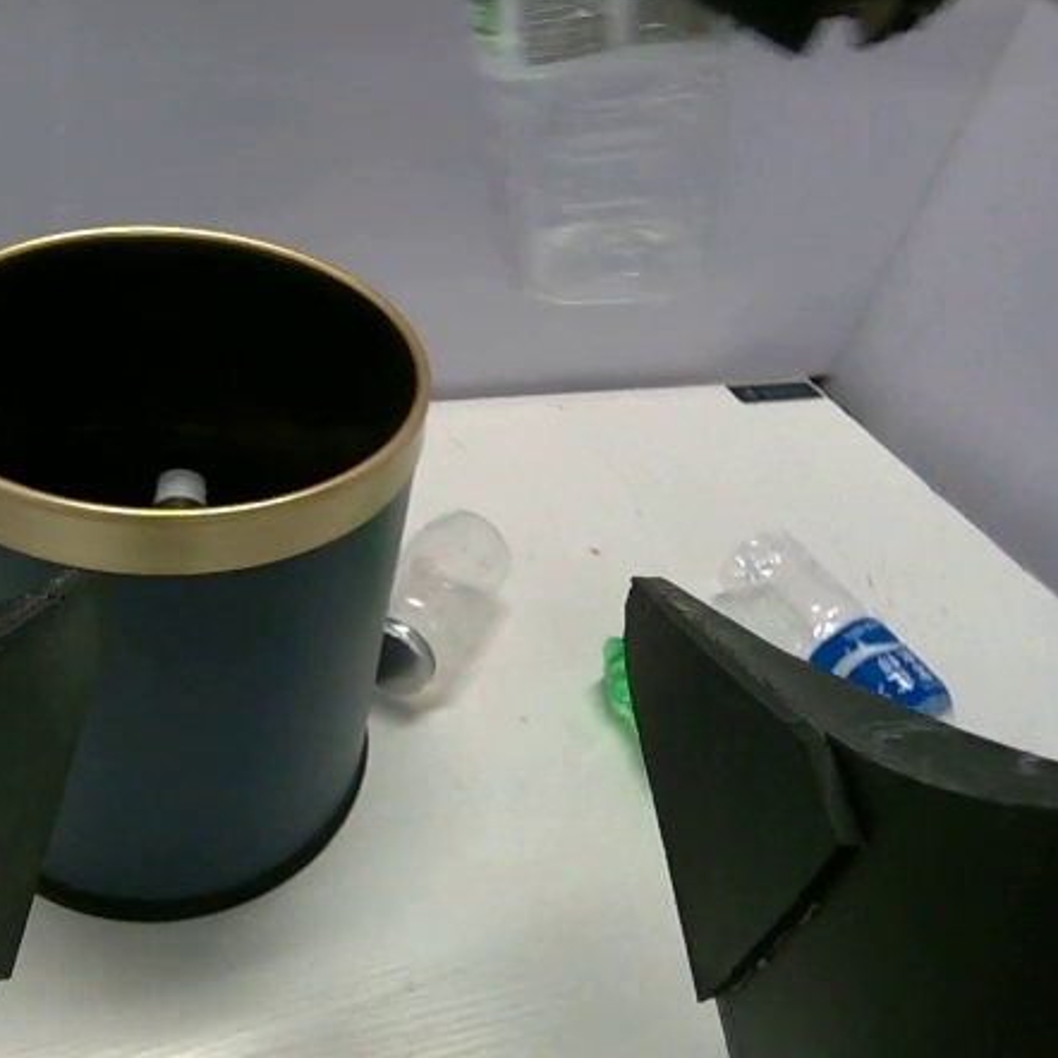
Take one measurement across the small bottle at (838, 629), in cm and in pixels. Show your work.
Actual span ≈ 19.9 cm
Edge pixels: (730, 557), (951, 704)
Apparent span = √((951 - 730)² + (704 - 557)²) = 265 px
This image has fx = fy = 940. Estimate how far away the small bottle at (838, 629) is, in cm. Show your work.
Depth = focal length × actual span / apparent span = 940 × 19.9 / 265 = 70.6 cm
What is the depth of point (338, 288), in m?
0.46
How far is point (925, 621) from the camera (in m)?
0.74
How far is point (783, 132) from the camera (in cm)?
82.4
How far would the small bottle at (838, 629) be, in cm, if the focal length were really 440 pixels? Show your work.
Depth = focal length × actual span / apparent span = 440 × 19.9 / 265 = 33.0 cm
